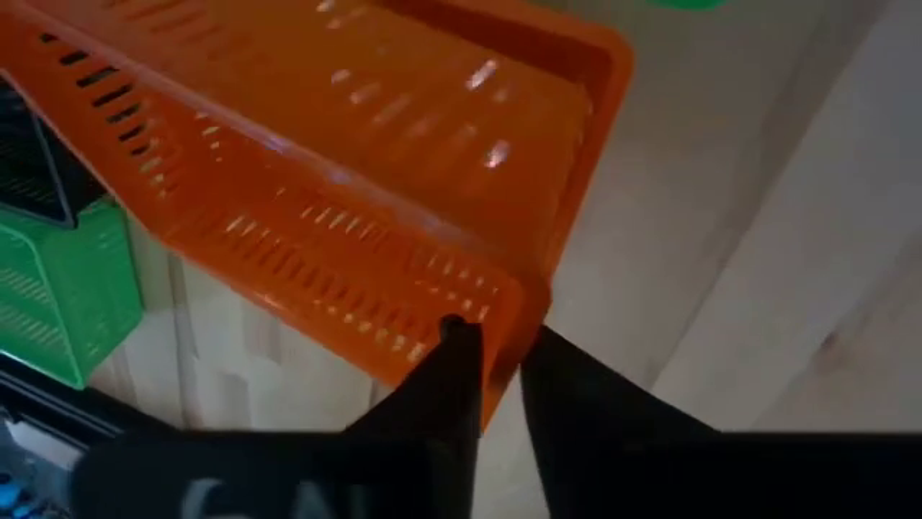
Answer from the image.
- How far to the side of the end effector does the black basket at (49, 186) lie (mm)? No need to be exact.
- Around 212 millimeters left.
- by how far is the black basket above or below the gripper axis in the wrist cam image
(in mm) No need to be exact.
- Around 14 millimeters up, I think.
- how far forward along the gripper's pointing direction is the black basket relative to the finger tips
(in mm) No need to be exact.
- Looks like 126 millimeters.
